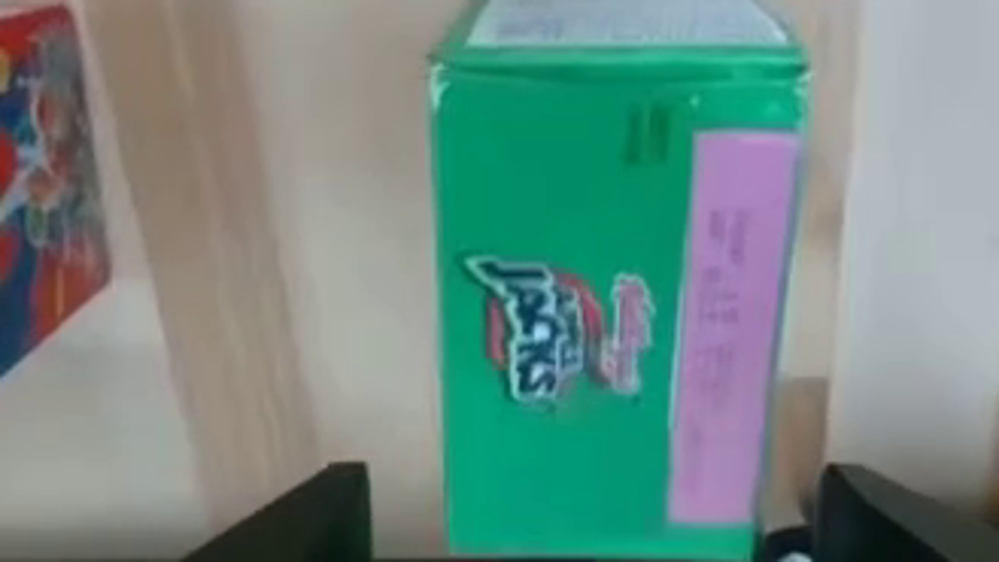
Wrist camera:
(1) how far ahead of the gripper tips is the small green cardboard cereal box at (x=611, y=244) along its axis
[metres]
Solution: Roughly 0.019 metres.
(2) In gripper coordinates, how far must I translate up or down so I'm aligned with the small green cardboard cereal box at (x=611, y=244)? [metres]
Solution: Up: 0.025 metres.
